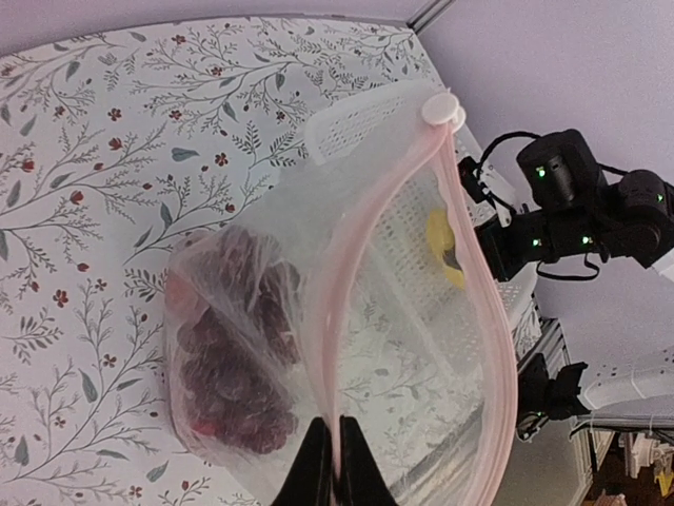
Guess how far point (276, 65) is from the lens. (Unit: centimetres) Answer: Somewhere near 46.6 centimetres.
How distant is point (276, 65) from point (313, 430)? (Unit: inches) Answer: About 19.6 inches, straight-line.
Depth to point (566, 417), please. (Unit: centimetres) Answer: 46.1 centimetres or so.
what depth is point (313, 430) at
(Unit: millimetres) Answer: About 82 millimetres from the camera.
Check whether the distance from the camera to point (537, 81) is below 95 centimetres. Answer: Yes.
